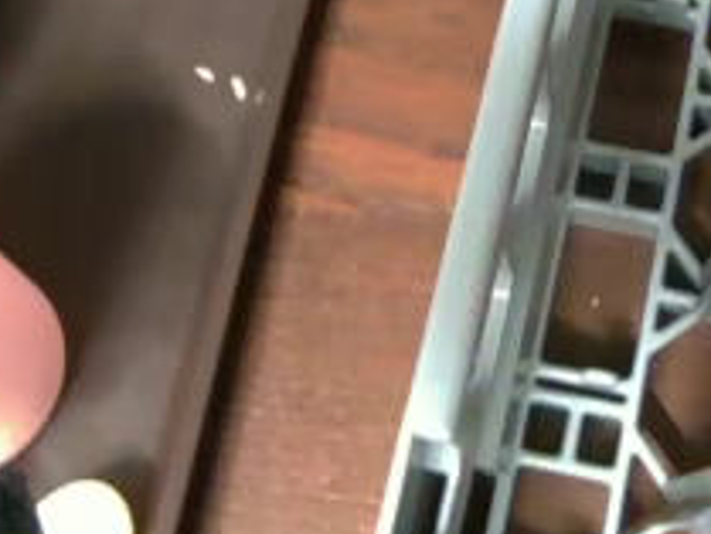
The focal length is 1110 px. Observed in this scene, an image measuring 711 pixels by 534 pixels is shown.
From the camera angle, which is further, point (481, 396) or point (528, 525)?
point (528, 525)

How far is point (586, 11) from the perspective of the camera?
257 mm

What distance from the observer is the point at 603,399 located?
10.80 inches

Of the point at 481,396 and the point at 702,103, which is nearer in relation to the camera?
the point at 481,396

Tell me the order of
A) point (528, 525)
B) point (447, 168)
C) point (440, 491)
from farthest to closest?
point (447, 168), point (528, 525), point (440, 491)

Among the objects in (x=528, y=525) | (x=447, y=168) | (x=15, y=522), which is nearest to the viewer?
(x=15, y=522)

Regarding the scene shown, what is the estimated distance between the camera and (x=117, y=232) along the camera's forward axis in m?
0.325

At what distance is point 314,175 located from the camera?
0.320 m

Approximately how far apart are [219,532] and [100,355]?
0.058 metres

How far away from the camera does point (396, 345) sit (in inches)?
11.98

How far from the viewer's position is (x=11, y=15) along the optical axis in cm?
34.8

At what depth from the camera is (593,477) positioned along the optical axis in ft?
0.888

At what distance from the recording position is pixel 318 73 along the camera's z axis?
328mm

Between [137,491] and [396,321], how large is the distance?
0.078 metres

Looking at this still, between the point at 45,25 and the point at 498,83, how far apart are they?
184mm

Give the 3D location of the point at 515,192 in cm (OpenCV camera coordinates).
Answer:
(3.1, -1.5, 21.3)

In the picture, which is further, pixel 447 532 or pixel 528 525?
pixel 528 525

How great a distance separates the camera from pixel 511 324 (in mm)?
243

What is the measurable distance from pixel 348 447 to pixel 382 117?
0.304ft

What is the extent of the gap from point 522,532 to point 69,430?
4.82 inches

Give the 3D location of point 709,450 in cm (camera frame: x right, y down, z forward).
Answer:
(9.1, 4.8, 27.9)

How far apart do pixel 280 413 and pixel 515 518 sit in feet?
0.224

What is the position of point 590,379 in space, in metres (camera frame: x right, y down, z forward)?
(0.059, 0.028, 0.276)
